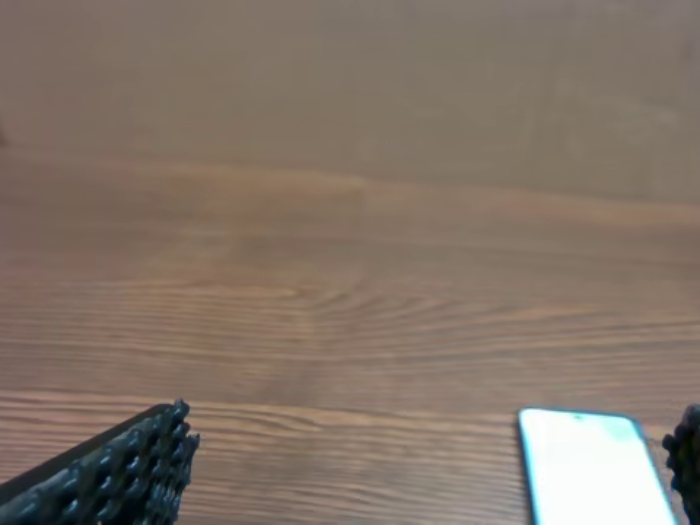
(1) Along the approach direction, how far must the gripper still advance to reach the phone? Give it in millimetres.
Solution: Looks like 109 millimetres.
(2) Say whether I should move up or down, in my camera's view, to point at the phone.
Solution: Camera frame says down.
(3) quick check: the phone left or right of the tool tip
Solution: For the phone, it's right.
